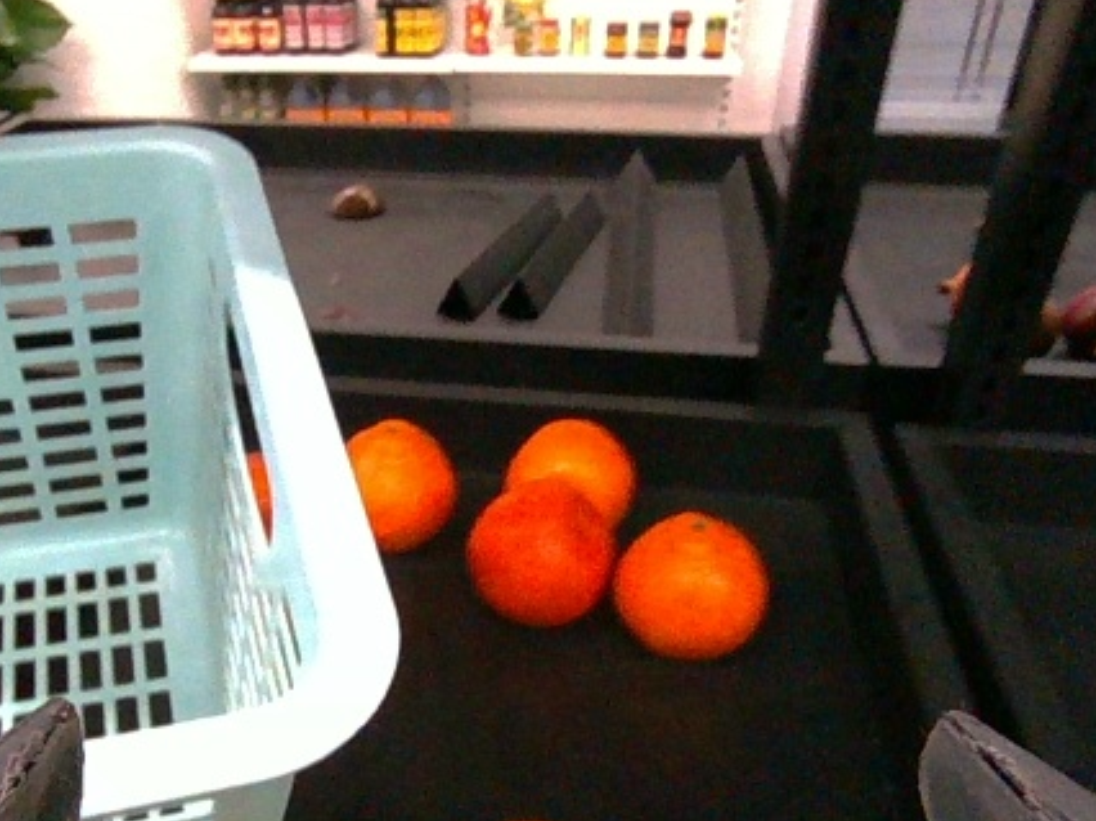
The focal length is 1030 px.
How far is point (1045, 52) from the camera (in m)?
0.689
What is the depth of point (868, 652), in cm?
64.6
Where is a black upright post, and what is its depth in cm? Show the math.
Location: (829, 140)
Edge pixels: (801, 133), (871, 148)
Size in the image = √((871 − 801)² + (148 − 133)²) = 72 px
Actual size ≈ 5.0 cm
Distance from the camera = focal length × actual size / size in the image = 1030 × 5.0 / 72 = 71.5 cm
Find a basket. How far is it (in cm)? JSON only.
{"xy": [289, 554], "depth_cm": 25.5}
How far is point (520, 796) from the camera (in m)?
0.542
